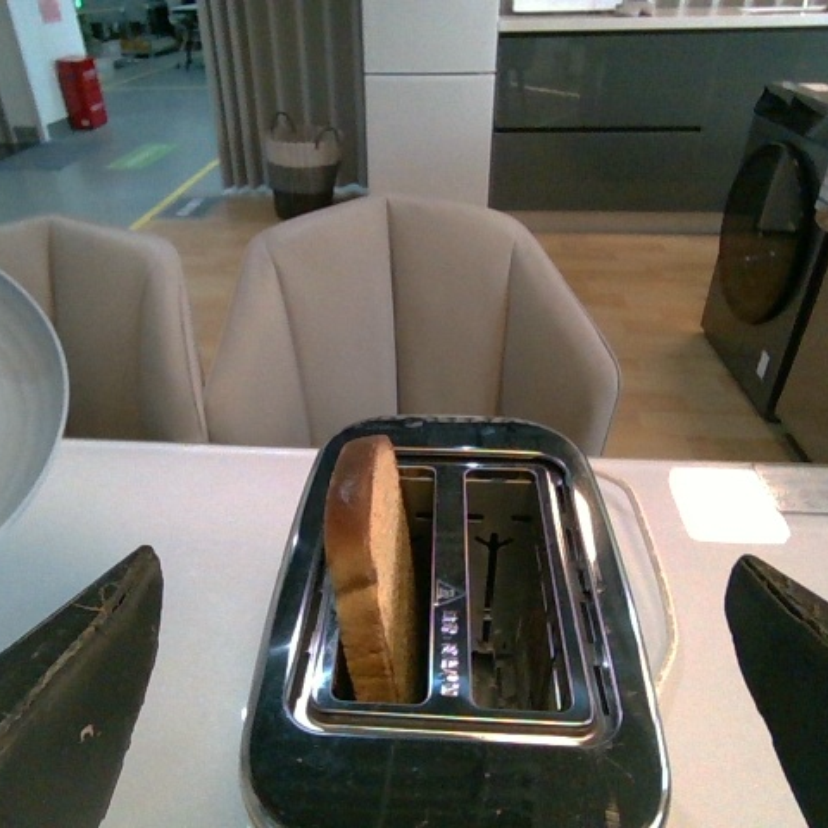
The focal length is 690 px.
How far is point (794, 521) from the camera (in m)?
0.62
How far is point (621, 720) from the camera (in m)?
0.24
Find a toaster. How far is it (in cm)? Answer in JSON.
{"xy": [620, 692], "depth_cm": 25.4}
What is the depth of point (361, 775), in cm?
23.0
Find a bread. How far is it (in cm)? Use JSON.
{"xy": [371, 571], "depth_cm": 26.8}
